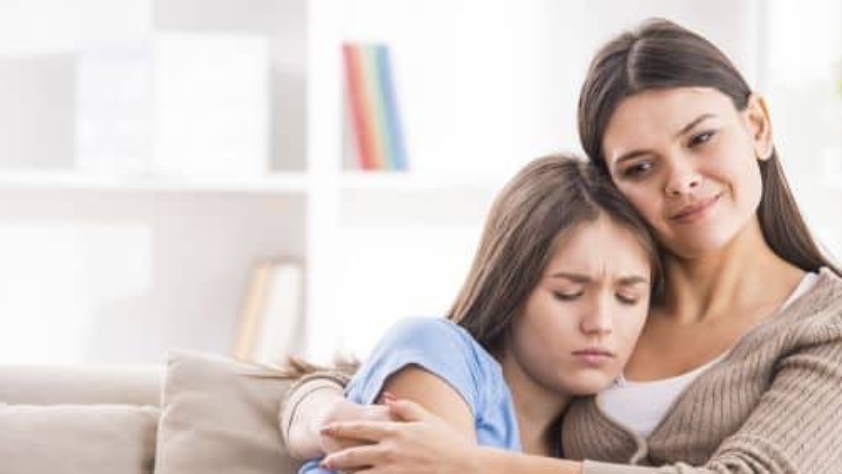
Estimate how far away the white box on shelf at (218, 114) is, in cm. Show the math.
Edge pixels: (211, 35), (211, 176)
Real size ≈ 32.0 cm
Apparent size = 176 - 35 = 141 px
Focal length ≈ 2750 px
Distance from the camera = focal length * real size / apparent size = 2750 * 32.0 / 141 = 624.1 cm
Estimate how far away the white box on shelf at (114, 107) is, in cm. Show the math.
Edge pixels: (114, 43), (114, 173)
Real size ≈ 29.4 cm
Apparent size = 173 - 43 = 130 px
Distance from the camera = focal length * real size / apparent size = 2750 * 29.4 / 130 = 621.9 cm
